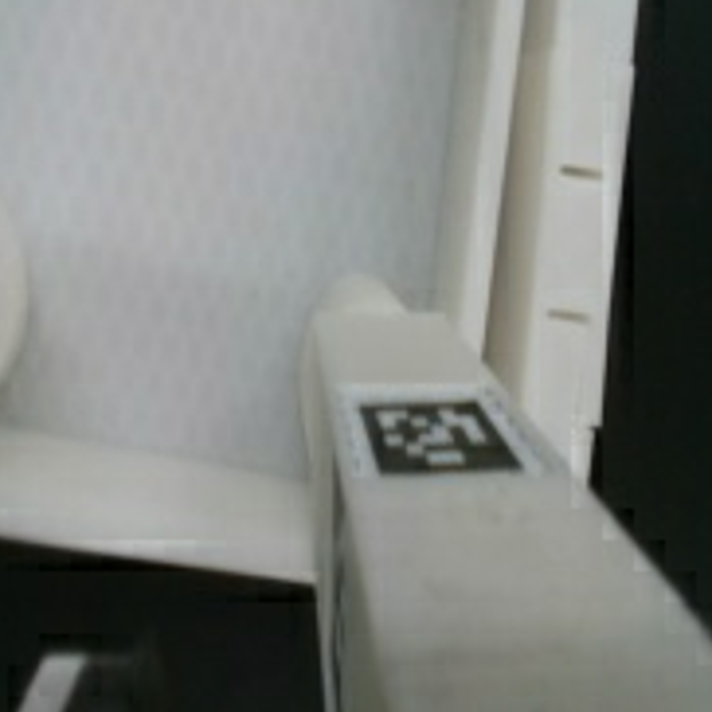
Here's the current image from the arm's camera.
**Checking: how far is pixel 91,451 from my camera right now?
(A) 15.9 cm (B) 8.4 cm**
A

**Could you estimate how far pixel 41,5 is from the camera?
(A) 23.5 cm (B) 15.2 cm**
B

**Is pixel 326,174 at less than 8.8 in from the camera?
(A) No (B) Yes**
B

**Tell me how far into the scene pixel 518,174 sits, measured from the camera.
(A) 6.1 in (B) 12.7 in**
A

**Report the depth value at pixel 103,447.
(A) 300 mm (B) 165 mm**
B

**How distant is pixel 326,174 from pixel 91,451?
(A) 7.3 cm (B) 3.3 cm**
A

